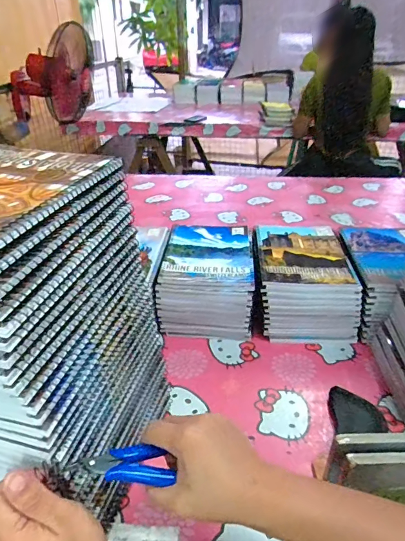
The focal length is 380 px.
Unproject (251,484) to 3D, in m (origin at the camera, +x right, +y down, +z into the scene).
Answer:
(0.037, 0.164, 0.289)

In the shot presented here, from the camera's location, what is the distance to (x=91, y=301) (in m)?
0.326

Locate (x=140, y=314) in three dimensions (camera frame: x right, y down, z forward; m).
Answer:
(-0.068, 0.048, 0.418)

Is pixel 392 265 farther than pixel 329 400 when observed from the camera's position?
Yes

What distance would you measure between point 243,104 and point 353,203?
1661 millimetres

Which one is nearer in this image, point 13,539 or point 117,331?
point 13,539

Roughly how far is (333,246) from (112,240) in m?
0.459

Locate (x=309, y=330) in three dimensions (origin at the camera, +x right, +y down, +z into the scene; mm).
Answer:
(178, 99, 624)

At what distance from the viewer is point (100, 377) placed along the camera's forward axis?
346mm

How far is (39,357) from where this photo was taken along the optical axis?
0.878 feet

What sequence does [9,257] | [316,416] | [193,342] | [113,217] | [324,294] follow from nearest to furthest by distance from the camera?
[9,257] → [113,217] → [316,416] → [324,294] → [193,342]

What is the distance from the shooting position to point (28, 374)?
0.847ft

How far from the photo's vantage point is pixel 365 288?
591mm

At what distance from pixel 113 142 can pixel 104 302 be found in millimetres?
2423

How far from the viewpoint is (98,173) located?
32.4 cm

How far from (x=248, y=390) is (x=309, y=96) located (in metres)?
1.792

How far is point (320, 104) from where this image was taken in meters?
1.840

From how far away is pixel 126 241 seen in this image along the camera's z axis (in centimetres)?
37.8

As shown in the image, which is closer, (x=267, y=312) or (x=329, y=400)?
(x=329, y=400)

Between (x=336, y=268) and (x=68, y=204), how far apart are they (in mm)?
467

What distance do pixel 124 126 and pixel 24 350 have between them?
2157 mm

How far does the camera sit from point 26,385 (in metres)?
0.257

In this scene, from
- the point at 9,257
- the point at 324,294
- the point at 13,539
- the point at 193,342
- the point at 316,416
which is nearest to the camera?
the point at 9,257
